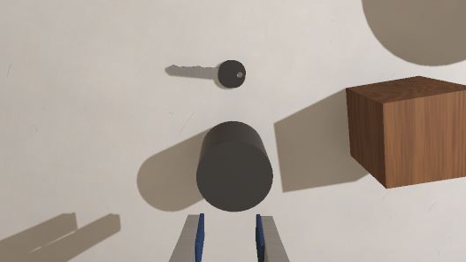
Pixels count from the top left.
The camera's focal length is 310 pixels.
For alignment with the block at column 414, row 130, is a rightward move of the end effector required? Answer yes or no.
yes
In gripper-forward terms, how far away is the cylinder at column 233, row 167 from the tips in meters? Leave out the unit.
0.043
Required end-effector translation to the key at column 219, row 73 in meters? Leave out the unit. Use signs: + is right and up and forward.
(-0.008, 0.058, 0.083)
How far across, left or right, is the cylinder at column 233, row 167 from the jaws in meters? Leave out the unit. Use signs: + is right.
0.002
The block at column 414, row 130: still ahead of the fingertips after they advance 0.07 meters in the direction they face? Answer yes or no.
no
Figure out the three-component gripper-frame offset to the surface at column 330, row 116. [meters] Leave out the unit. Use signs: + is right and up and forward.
(0.070, 0.027, 0.088)
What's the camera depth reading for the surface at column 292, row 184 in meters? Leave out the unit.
0.228
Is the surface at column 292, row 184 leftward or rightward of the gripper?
right
